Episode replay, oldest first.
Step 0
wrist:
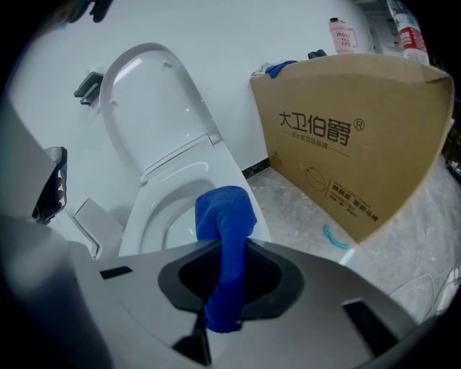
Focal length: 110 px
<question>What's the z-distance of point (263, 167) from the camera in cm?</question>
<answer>About 87.0 cm</answer>
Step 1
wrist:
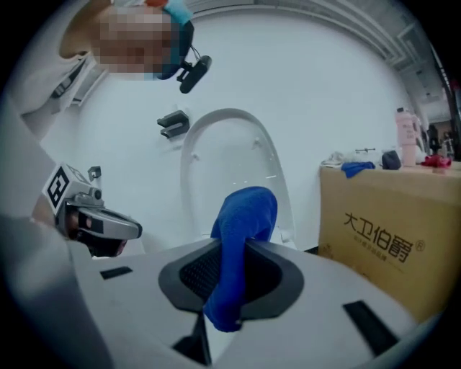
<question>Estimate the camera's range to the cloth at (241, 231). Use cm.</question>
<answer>About 9.9 cm</answer>
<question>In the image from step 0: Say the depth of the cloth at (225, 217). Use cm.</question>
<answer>About 10.5 cm</answer>
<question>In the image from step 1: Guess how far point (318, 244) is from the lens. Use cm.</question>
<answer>About 60.9 cm</answer>
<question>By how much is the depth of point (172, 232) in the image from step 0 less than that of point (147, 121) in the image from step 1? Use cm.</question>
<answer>24.5 cm</answer>
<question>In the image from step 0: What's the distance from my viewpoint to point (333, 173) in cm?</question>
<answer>About 33.2 cm</answer>
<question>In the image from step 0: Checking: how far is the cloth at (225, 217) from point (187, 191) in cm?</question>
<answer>About 28.7 cm</answer>
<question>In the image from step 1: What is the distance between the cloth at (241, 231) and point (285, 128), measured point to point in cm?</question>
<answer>About 63.7 cm</answer>
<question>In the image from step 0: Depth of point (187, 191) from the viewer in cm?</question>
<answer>About 35.2 cm</answer>
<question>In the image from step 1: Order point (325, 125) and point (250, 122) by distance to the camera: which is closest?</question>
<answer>Point (250, 122)</answer>
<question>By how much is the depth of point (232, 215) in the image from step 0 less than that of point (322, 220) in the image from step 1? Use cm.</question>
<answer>45.8 cm</answer>
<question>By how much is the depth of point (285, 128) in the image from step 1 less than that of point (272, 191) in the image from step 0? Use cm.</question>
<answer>16.9 cm</answer>
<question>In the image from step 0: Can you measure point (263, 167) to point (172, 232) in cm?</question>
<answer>About 77.5 cm</answer>
